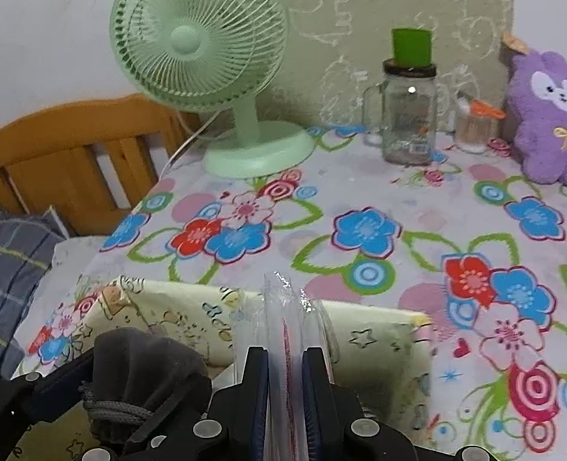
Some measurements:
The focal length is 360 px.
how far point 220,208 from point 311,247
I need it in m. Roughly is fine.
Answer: My estimate is 0.14 meters.
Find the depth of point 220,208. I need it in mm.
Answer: It's about 447 millimeters away.
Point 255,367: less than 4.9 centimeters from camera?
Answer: nope
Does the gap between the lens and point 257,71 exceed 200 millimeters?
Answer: yep
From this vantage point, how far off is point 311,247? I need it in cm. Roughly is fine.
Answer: That's 37 centimeters.
